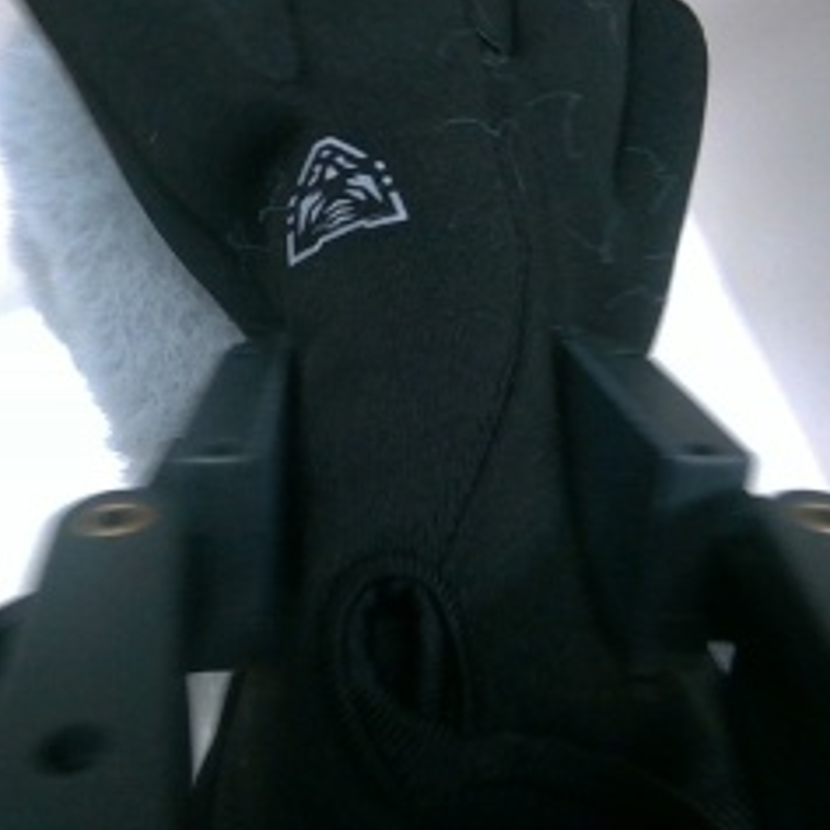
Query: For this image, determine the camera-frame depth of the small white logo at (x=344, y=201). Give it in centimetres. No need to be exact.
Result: It's about 10 centimetres away.
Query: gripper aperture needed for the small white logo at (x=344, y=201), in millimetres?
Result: Maybe 14 millimetres.
